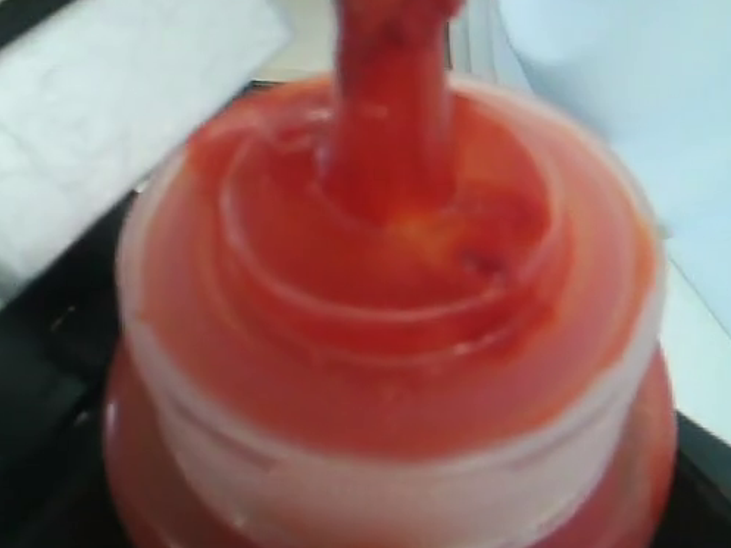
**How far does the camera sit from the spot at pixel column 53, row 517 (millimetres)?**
I'd estimate 73 millimetres.

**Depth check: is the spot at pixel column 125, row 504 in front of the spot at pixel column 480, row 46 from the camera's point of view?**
yes

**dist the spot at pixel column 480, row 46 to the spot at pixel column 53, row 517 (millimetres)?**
That's roughly 1356 millimetres.

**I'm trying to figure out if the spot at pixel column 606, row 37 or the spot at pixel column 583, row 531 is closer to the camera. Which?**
Looks like the spot at pixel column 583, row 531.

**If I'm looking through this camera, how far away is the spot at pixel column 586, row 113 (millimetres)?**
The camera is 905 millimetres from the spot at pixel column 586, row 113.

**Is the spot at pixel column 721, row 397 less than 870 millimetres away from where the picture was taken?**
yes

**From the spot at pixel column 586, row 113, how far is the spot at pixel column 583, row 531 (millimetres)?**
They're about 888 millimetres apart.

